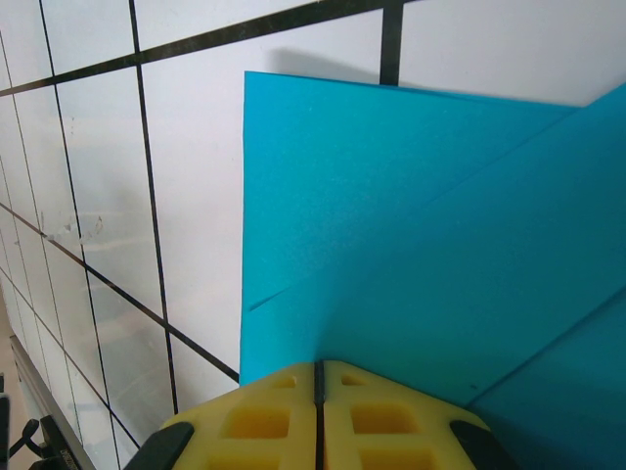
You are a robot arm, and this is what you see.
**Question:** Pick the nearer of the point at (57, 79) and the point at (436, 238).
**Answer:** the point at (436, 238)

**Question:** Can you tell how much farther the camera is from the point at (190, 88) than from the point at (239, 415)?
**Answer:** roughly 1.7 in

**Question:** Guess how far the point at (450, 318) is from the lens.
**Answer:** roughly 2.6 in

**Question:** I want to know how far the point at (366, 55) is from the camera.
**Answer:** roughly 2.7 in

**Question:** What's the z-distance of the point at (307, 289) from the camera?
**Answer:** roughly 3.5 in

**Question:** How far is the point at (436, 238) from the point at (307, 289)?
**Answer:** roughly 1.4 in

